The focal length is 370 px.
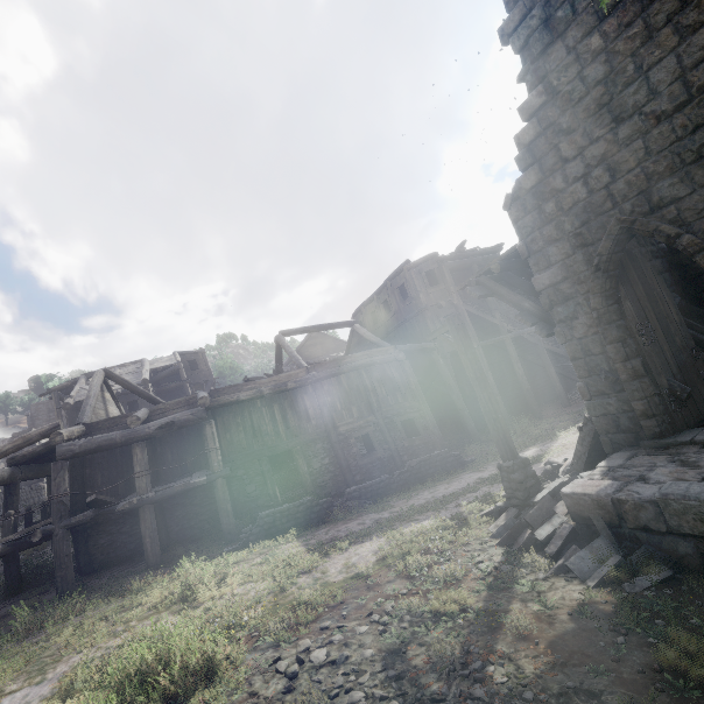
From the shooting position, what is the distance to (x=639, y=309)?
24.3 feet

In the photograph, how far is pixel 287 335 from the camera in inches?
879

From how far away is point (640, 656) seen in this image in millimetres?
3866

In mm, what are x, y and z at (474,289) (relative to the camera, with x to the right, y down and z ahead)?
(3277, -1652, 9967)

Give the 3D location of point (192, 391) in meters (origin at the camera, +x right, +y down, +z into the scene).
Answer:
(-15.01, 3.72, 35.10)

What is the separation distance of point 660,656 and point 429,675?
235 cm

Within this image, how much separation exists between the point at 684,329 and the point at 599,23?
586 cm

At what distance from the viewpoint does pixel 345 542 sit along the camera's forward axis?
8908 mm

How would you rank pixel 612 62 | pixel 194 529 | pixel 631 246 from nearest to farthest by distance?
1. pixel 612 62
2. pixel 631 246
3. pixel 194 529

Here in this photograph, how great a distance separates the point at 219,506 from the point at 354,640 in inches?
343

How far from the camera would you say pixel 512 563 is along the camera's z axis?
631cm

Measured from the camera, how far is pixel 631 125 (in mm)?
6334

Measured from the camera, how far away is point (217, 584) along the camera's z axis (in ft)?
27.9

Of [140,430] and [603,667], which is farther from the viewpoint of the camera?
[140,430]

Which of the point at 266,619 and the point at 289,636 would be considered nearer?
the point at 289,636

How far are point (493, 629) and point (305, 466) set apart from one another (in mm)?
11872

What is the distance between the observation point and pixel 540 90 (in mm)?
7383

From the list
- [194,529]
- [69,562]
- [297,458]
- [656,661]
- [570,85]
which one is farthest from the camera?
[297,458]

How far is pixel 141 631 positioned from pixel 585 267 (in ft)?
35.8

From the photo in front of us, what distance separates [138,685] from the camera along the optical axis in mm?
4903

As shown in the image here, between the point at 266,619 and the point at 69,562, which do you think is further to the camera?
the point at 69,562

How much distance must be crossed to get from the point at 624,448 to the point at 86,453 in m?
14.8

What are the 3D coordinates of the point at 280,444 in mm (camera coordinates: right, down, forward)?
(-3068, 3977, 15914)
